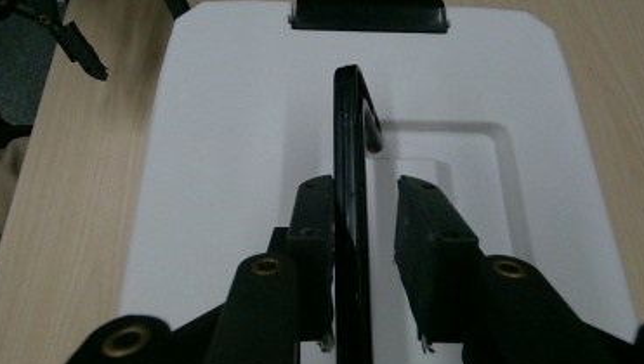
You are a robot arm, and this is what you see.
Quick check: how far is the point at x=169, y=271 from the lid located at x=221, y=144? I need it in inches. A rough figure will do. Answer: 2 inches
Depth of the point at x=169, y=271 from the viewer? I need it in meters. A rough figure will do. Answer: 0.13 meters
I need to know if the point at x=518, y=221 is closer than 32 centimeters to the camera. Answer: yes
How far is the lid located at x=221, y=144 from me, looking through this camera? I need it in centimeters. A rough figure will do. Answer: 15 centimeters
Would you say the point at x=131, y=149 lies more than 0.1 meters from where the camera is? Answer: yes
